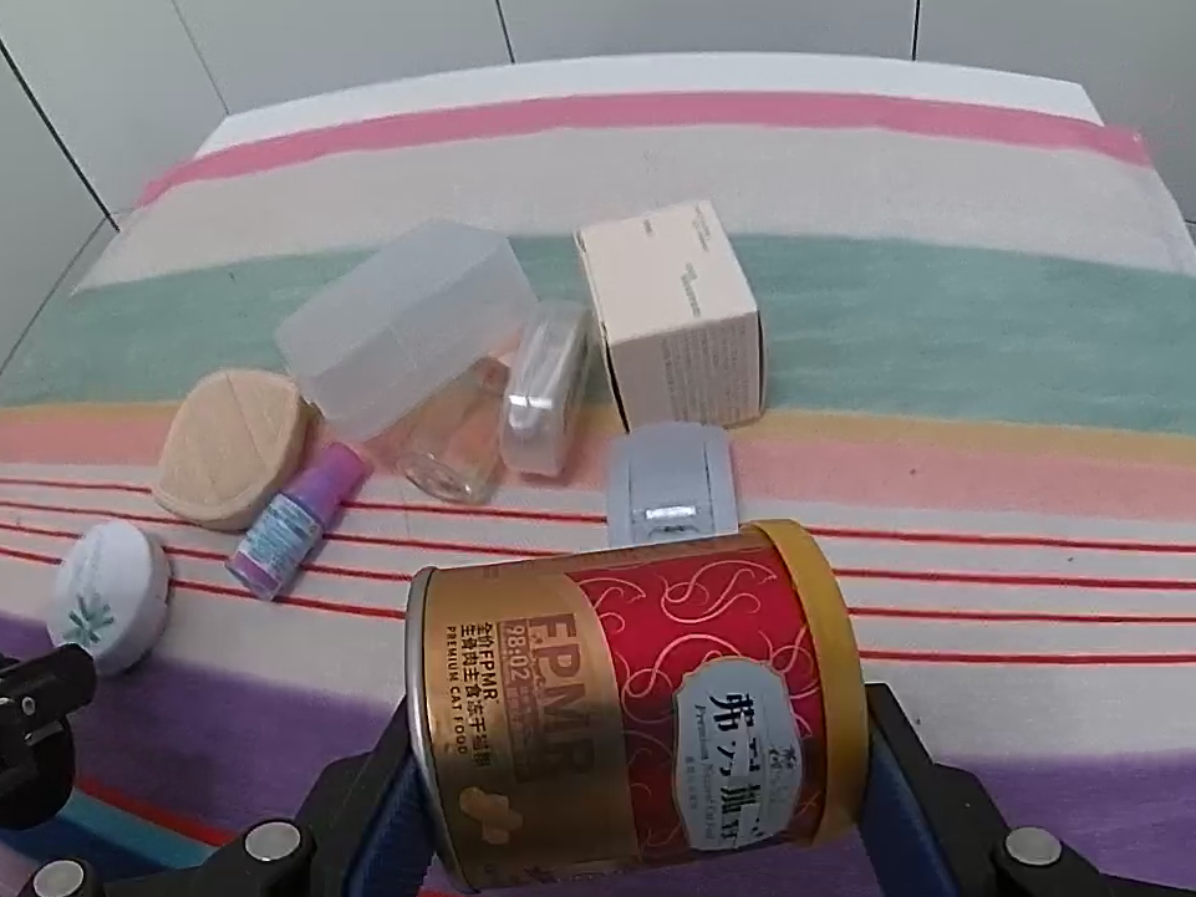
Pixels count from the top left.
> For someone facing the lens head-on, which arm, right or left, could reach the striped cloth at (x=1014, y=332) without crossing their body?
left
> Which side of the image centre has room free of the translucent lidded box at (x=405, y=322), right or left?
right
